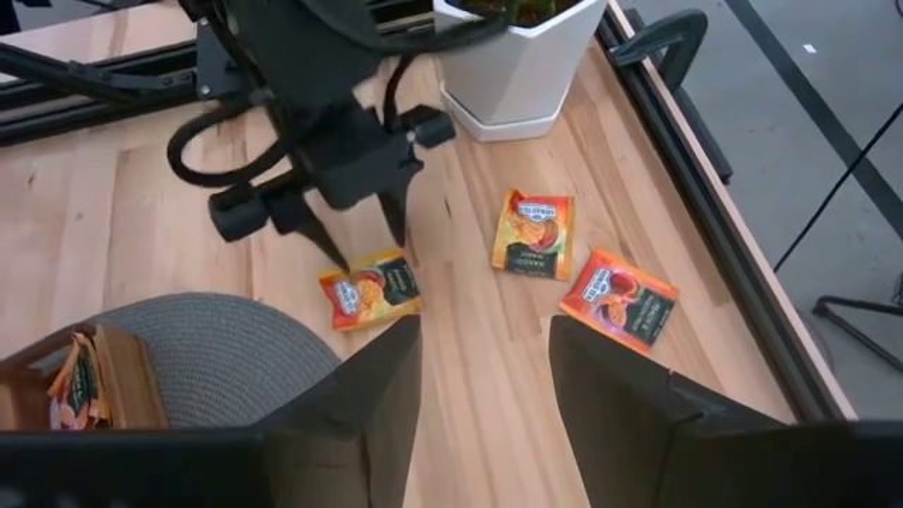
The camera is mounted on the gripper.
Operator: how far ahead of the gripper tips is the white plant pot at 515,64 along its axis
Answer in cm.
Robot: Only counting the approach direction, the white plant pot at 515,64 is forward of the fingertip plane by 28.0 cm.
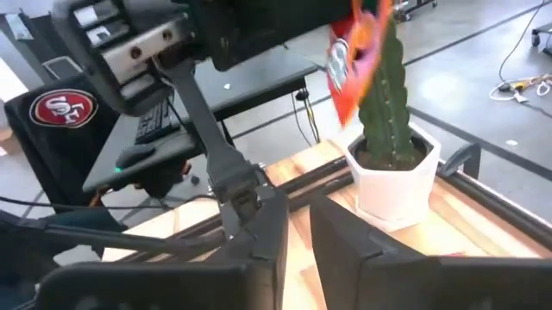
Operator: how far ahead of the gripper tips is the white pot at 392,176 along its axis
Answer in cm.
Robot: Only counting the approach direction, the white pot at 392,176 is forward of the fingertip plane by 26.6 cm.
